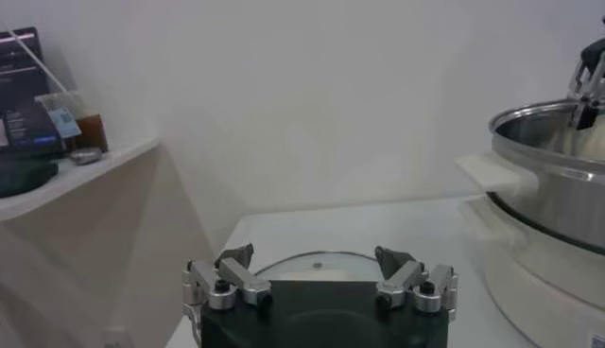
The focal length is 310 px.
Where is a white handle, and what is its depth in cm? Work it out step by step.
Pixel: (494, 173)
Endpoints: (460, 157), (531, 193)
Apparent size = √((531 − 460)² + (193 − 157)²) = 80 px
True size ≈ 8.2 cm
Depth = focal length × true size / apparent size = 310 × 8.2 / 80 = 31.8 cm
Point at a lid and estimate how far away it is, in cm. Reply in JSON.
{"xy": [357, 270], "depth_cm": 47.7}
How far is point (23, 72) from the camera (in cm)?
63.9
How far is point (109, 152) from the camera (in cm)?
62.1
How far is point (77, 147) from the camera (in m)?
0.58
